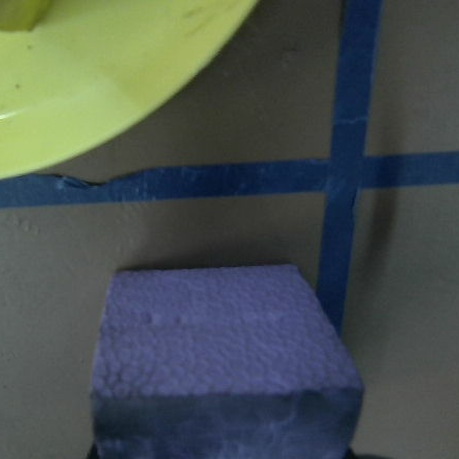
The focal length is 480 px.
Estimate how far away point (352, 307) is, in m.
0.164
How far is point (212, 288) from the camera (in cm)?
13.4
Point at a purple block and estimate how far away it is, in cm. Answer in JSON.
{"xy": [226, 396], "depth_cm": 9.8}
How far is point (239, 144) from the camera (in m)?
0.138
